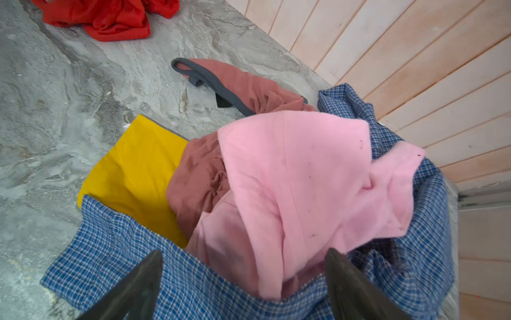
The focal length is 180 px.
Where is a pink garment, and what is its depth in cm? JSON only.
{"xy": [281, 234], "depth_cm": 13.6}
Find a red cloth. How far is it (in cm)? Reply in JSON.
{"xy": [114, 20], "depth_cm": 30.0}
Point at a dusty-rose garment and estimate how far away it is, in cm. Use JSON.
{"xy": [199, 182], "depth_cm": 20.8}
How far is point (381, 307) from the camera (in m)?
0.061
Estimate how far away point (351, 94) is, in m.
0.291
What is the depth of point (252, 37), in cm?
41.3
